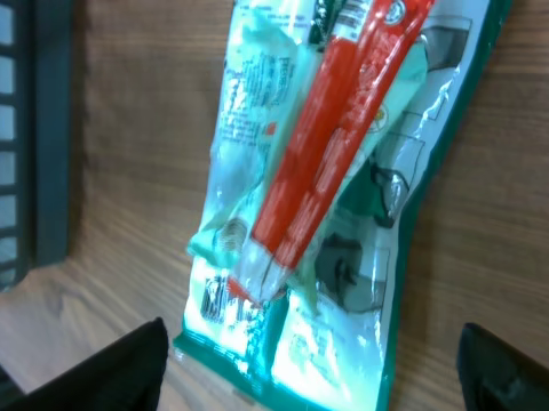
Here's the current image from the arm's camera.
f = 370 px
My fingers reach the packet near [304, 357] once I move 4 millimeters left, 84 millimeters down and 72 millimeters forward.
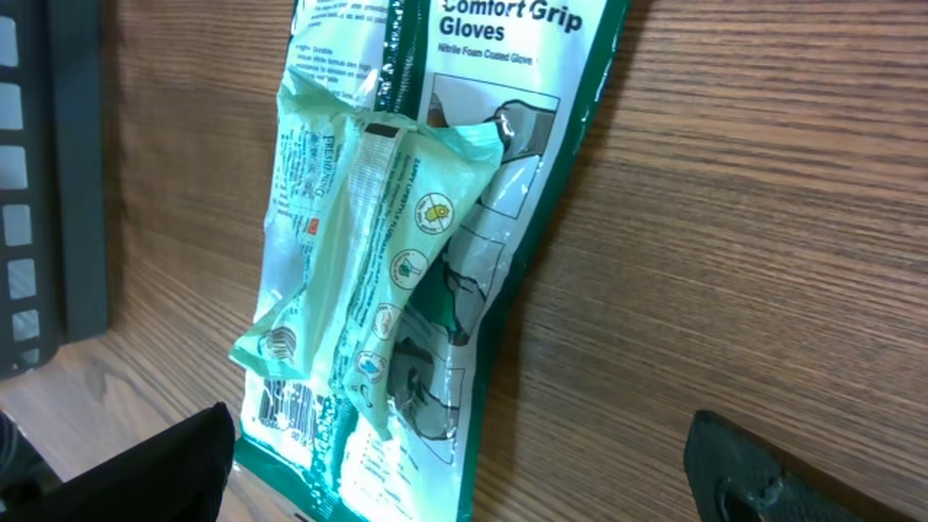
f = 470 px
My fingers reach the packet near [485, 60] once I move 8 millimeters right, 67 millimeters up and 92 millimeters forward.
